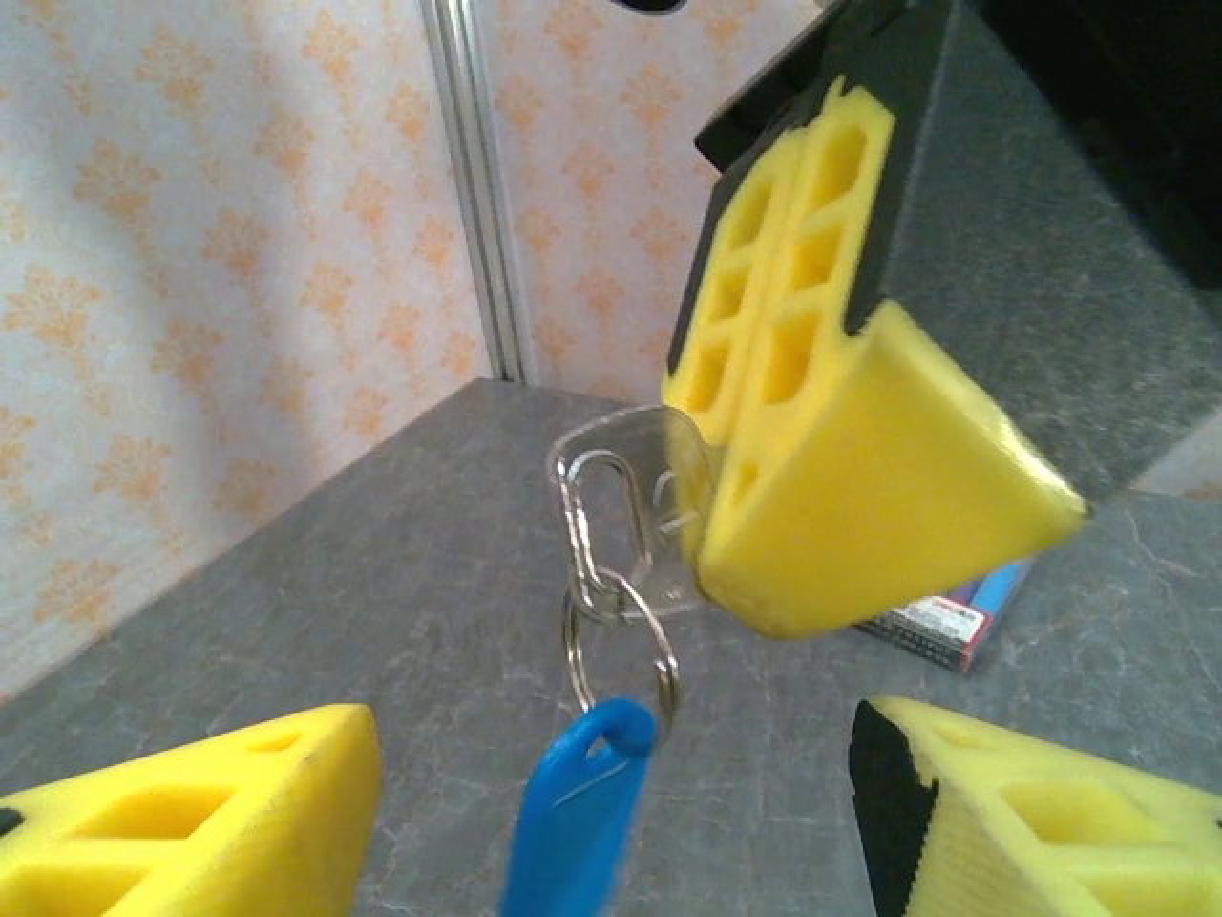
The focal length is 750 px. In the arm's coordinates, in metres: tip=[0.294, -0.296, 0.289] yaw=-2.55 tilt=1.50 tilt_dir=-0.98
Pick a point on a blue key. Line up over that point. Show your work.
Blue key: pixel (583, 828)
Going straight down, the gripper lands at: (611, 738)
Error right in the picture ≈ -0.006 m
Error up in the picture ≈ -0.001 m
Picture right, in the arm's axes = (cos(yaw), sin(yaw)) = (cos(-2.55), sin(-2.55)) = (-0.830, -0.558)
Picture up, in the arm's axes = (-sin(yaw), cos(yaw)) = (0.558, -0.830)
Move = error right × picture right + error up × picture up = -0.006 × (-0.830, -0.558) + (-0.001) × (0.558, -0.830) = (0.004, 0.004) m
Target = tip + move = (0.294, -0.296) + (0.004, 0.004) = (0.298, -0.292) m
Length of the move = √(0.004² + 0.004²) = 0.006 m
Lined up to begin with (within 0.02 m)? 0.006 < 0.02, so yes
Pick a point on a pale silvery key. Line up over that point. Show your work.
Pale silvery key: pixel (608, 501)
Going straight down, the gripper lands at: (611, 738)
Error right in the picture ≈ 0.002 m
Error up in the picture ≈ 0.010 m
Picture right, in the arm's axes = (cos(yaw), sin(yaw)) = (cos(-2.55), sin(-2.55)) = (-0.830, -0.558)
Picture up, in the arm's axes = (-sin(yaw), cos(yaw)) = (0.558, -0.830)
Move = error right × picture right + error up × picture up = 0.002 × (-0.830, -0.558) + 0.010 × (0.558, -0.830) = (0.004, -0.009) m
Target = tip + move = (0.294, -0.296) + (0.004, -0.009) = (0.298, -0.305) m
Length of the move = √(0.004² + (-0.009)²) = 0.010 m
Lined up to begin with (within 0.02 m)? 0.010 < 0.02, so yes
